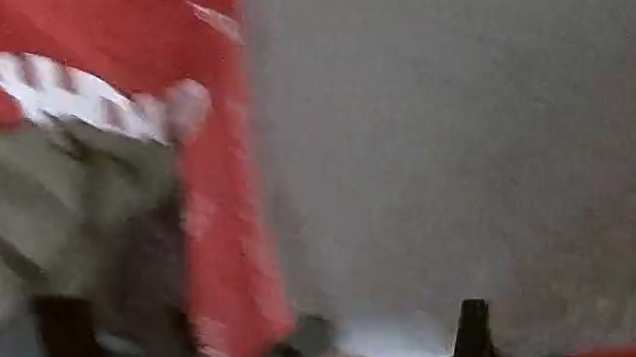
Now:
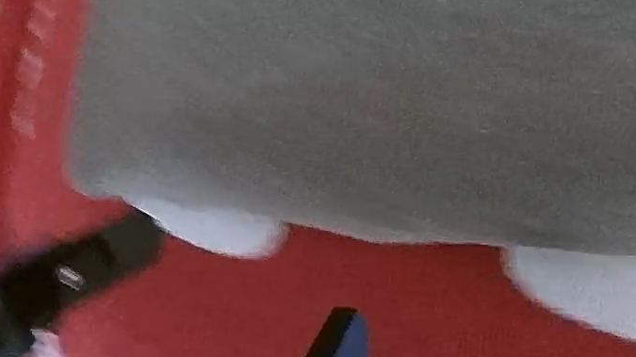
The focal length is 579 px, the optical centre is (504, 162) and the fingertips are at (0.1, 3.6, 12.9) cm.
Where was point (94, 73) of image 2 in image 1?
[289, 227]
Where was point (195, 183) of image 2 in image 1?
[396, 288]
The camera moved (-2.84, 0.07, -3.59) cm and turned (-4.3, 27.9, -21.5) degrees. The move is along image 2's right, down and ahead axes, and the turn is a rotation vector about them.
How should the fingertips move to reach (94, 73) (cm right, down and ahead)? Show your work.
Match in image 1: (289, 227)
Lens distortion: too large to triangulate
Estimated depth ≈ 21.6 cm
Right of the camera ≈ -19.0 cm
Down from the camera ≈ -4.1 cm
From the fingertips = (right, down, depth) - fingertips = (-19.0, -4.1, 21.6) - (0.1, 3.6, 12.9) = (-19.1, -7.7, 8.7) cm
Between the fingers? no
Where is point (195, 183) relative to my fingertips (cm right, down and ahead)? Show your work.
Match in image 1: (396, 288)
Lens distortion: too large to triangulate
Estimated depth ≈ 19.2 cm
Right of the camera ≈ -11.4 cm
Down from the camera ≈ 0.8 cm
From the fingertips = (right, down, depth) - fingertips = (-11.4, 0.8, 19.2) - (0.1, 3.6, 12.9) = (-11.5, -2.8, 6.3) cm
Between the fingers? no
